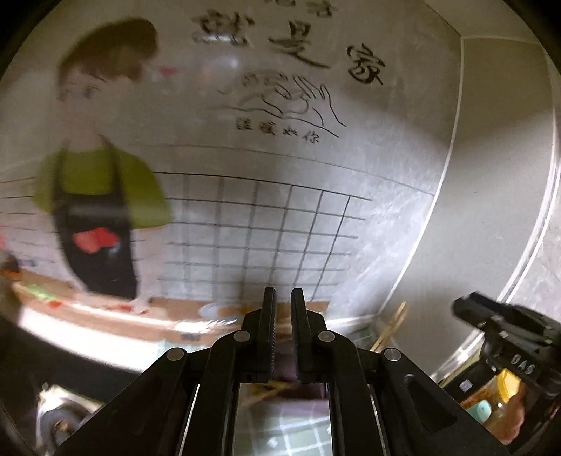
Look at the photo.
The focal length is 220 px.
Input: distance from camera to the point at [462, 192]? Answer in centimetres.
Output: 25.2 cm
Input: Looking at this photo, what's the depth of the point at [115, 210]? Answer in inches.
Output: 8.4 in
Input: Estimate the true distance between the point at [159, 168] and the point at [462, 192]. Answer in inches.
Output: 17.0 in
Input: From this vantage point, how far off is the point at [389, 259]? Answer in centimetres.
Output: 35.5 cm
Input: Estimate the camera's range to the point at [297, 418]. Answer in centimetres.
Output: 26.0 cm
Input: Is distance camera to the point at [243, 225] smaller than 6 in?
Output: no
